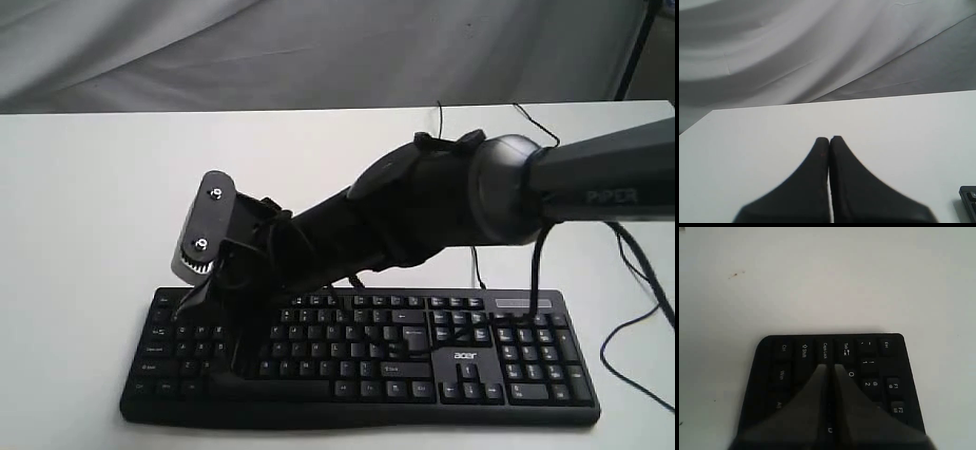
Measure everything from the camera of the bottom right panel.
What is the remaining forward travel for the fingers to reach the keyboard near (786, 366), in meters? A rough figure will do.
0.07
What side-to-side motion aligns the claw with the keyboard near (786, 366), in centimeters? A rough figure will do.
left 4
